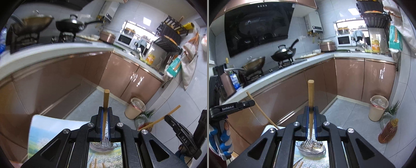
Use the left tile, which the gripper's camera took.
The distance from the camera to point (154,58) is 127.8 cm.
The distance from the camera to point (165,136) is 53.3 cm.
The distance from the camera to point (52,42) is 33.8 cm.
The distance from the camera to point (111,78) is 128.9 cm.
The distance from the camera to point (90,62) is 71.2 cm.
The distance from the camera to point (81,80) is 75.1 cm.
